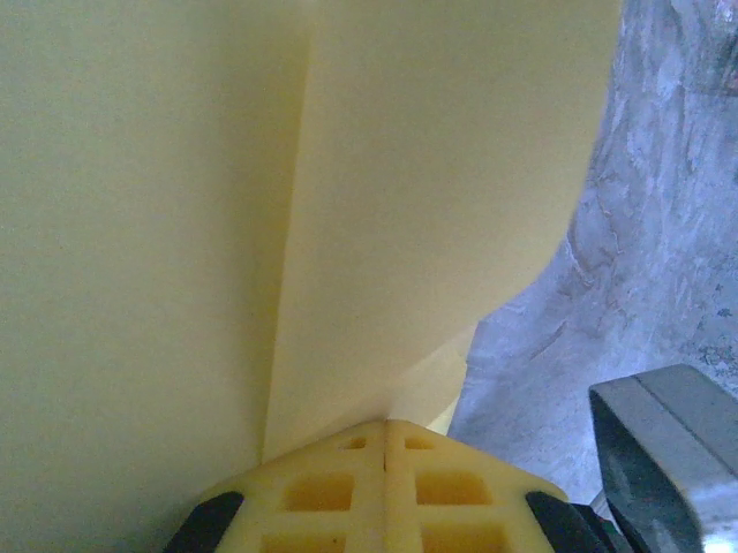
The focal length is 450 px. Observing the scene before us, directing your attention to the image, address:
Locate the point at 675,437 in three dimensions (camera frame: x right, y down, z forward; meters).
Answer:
(0.057, 0.030, 0.084)

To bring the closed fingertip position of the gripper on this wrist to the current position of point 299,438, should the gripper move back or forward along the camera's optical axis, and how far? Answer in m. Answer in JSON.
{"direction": "back", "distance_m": 0.018}

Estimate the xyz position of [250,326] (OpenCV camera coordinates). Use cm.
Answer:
(-1.6, 0.7, 6.0)

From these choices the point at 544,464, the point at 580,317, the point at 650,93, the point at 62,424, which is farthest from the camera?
the point at 544,464

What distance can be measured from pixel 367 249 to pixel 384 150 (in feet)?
0.049

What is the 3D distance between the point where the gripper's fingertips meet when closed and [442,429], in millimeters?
27

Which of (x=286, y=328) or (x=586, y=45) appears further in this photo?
(x=586, y=45)

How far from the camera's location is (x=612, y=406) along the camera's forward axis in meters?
0.096

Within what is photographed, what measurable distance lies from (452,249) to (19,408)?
67mm

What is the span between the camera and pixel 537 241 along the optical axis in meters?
0.112

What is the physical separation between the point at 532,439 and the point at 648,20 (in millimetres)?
147

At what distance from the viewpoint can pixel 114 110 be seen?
0.132 ft

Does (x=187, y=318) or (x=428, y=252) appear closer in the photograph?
(x=187, y=318)

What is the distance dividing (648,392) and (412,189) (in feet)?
0.231

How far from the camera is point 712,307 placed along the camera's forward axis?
56.5 centimetres

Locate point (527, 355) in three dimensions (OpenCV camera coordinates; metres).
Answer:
(0.048, 0.024, 0.141)

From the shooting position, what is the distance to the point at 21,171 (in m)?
0.037

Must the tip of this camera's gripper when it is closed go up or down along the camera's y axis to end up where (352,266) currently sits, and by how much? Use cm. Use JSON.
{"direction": "up", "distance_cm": 3.7}

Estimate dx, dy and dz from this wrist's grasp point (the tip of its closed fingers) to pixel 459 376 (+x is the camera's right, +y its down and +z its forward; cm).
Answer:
(1.9, -1.1, 1.7)

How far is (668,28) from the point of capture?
4.98 inches

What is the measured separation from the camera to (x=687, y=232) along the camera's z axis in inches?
10.27

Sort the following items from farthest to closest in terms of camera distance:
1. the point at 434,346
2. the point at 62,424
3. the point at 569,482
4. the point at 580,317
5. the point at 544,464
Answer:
the point at 569,482, the point at 544,464, the point at 580,317, the point at 434,346, the point at 62,424

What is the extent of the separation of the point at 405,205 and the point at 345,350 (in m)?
0.025

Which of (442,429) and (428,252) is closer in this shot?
(428,252)

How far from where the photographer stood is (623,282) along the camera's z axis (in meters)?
0.195

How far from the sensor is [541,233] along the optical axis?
11.2 cm
